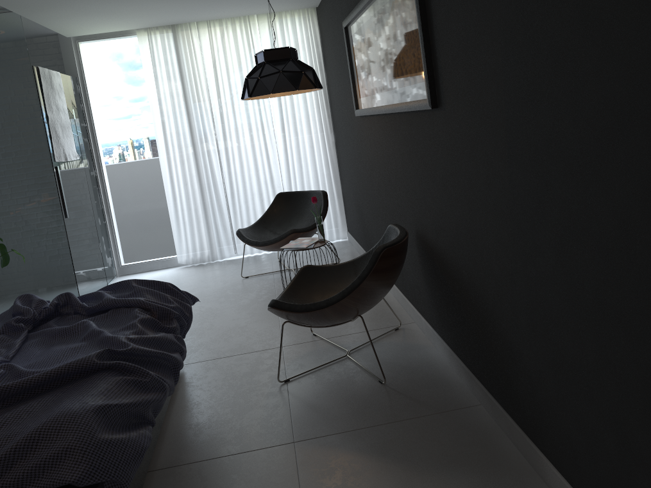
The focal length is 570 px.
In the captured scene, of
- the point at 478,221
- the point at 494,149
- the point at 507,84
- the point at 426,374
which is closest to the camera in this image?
the point at 507,84

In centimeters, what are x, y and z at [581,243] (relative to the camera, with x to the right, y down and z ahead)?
(69, 0, 153)

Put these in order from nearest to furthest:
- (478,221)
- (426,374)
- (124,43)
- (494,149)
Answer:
(494,149), (478,221), (426,374), (124,43)

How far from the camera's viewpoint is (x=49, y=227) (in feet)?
15.5

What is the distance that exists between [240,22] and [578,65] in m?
4.85

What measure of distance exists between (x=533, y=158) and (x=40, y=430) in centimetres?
179

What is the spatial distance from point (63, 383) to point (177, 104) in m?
4.10

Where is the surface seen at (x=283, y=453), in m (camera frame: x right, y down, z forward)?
(-0.18, 0.88, 2.48)

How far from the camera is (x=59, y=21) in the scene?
4691 millimetres

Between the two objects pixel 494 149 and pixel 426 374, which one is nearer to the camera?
pixel 494 149

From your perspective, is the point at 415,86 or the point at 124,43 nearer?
the point at 415,86

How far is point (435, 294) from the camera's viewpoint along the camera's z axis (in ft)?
10.2

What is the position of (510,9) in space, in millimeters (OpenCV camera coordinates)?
(562, -710, 1660)

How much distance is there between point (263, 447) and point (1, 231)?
3.39 metres

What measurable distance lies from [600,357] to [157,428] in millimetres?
1963

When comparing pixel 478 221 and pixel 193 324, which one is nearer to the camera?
pixel 478 221

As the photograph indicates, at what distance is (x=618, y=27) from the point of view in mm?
1203

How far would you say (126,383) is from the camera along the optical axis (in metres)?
2.19

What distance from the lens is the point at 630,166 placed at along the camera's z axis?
1262mm

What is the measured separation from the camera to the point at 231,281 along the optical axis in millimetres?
5238

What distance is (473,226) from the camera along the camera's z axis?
2.33m

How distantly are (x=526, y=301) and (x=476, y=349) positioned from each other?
67 cm

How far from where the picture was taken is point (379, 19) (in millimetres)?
3200
